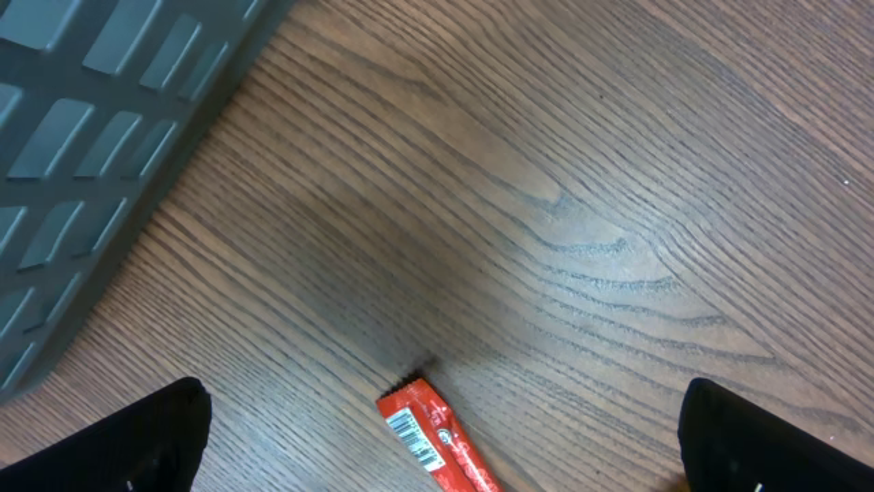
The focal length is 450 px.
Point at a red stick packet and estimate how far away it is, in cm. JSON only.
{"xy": [414, 409], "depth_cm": 21.7}
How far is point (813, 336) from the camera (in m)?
0.219
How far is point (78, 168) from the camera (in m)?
0.147
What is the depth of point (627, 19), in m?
0.209
